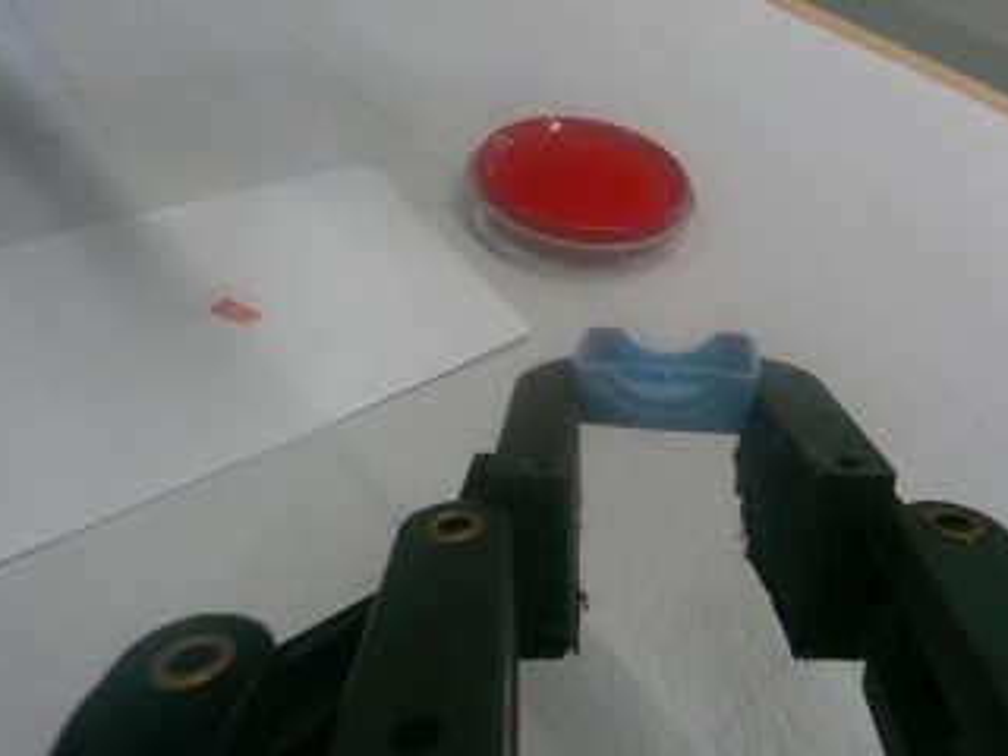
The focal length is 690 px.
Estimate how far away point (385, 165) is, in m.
0.25
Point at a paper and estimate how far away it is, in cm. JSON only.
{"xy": [159, 338], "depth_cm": 17.9}
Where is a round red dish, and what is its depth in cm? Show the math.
Location: (584, 196)
Edge pixels: (477, 189), (691, 189)
Apparent size = 691 - 477 = 214 px
Real size: about 7.4 cm
Depth = focal length * real size / apparent size = 690 * 7.4 / 214 = 23.9 cm
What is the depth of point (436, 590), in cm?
5.7
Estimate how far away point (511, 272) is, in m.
0.22
